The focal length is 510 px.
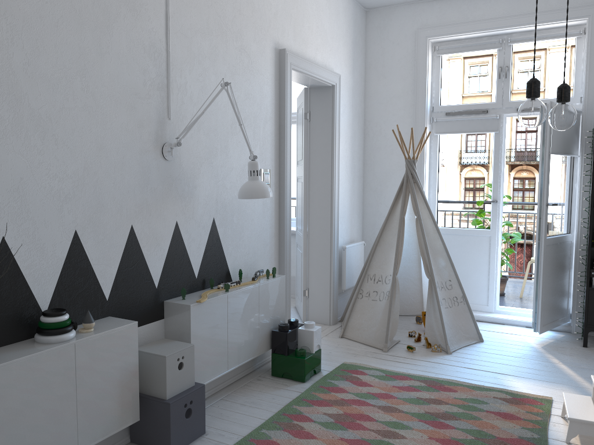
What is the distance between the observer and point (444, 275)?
4.08m

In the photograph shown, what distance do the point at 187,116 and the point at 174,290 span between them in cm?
94

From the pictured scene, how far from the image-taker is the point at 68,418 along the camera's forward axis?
198 cm

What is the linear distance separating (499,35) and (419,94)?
0.83 meters

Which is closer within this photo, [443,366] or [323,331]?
[443,366]

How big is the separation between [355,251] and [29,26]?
11.0 feet

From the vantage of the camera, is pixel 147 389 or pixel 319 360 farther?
pixel 319 360

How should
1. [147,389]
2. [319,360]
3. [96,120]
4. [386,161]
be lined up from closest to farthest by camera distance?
[96,120], [147,389], [319,360], [386,161]

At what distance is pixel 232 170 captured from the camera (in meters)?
3.15

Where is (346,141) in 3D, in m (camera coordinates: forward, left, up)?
(4.69, -0.45, 0.78)

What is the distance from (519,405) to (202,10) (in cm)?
281

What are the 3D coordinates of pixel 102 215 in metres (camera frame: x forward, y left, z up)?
(2.30, 0.87, 0.05)

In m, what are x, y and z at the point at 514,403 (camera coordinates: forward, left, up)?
(2.90, -1.23, -1.00)

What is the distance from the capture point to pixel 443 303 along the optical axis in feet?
13.0

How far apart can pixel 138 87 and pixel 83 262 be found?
0.87 metres

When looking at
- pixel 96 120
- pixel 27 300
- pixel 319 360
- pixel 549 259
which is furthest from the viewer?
pixel 549 259

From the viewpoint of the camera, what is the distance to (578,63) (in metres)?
4.28

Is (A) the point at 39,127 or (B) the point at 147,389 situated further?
(B) the point at 147,389

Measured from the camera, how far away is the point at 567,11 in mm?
1456

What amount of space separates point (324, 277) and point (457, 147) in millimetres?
1758

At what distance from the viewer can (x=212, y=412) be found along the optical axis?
278 centimetres

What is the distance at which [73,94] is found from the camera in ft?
7.02

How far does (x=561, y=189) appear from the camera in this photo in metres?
4.16
